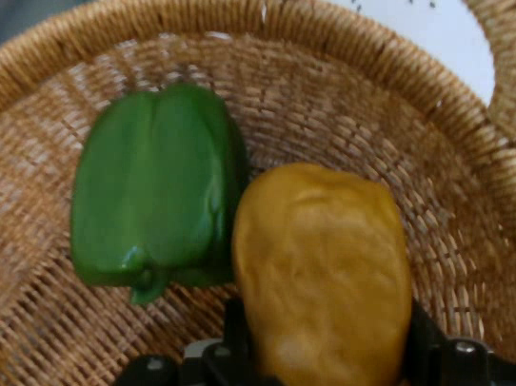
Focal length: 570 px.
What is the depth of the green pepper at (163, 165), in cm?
22.5
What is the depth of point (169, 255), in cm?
20.6
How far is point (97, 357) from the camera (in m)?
0.272
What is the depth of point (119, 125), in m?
0.223
